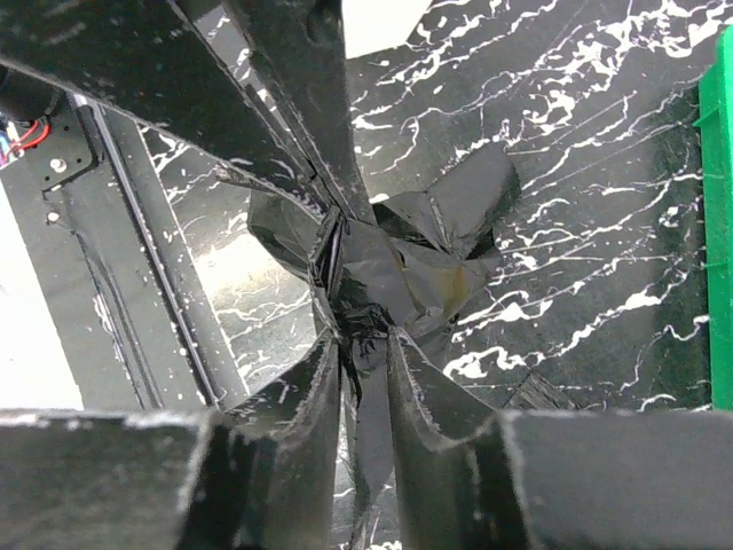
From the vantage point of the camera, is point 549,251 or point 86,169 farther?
point 86,169

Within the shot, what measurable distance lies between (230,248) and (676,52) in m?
0.453

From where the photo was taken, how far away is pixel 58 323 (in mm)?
456

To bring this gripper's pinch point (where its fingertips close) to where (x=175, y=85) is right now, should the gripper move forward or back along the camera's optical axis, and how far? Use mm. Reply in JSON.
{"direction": "back", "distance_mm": 79}

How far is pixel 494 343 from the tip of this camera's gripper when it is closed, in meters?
0.279

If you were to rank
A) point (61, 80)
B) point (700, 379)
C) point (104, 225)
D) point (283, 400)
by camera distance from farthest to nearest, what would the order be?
point (104, 225), point (700, 379), point (283, 400), point (61, 80)

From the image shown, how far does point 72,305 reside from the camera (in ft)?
1.496

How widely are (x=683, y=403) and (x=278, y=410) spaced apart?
0.416 m

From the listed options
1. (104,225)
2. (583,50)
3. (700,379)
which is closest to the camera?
(700,379)

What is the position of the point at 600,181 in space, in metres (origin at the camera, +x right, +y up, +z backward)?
(0.207, 0.089, -0.401)

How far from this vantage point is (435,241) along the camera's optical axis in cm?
36.8

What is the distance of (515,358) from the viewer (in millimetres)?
398

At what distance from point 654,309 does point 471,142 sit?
22.0 centimetres

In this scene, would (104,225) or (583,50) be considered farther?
(104,225)

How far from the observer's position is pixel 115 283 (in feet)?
1.492

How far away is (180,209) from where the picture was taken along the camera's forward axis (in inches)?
17.90

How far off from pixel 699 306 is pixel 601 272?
8.4cm

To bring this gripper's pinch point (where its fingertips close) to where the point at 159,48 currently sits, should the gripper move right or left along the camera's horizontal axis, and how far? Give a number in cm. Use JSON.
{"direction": "left", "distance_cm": 2.8}

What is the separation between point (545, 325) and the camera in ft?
1.302

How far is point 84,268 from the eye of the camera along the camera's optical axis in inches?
18.06

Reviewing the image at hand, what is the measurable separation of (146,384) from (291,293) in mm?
171

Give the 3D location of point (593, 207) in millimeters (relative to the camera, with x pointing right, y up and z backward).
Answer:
(200, 65, -400)

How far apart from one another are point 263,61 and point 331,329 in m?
0.084

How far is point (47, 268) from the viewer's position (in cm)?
46.4

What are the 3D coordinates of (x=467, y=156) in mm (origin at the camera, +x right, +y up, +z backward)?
(90, 115, -416)

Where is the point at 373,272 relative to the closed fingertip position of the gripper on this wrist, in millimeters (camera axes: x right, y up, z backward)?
(3, 22, -1)

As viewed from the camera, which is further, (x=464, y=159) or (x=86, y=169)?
(x=86, y=169)
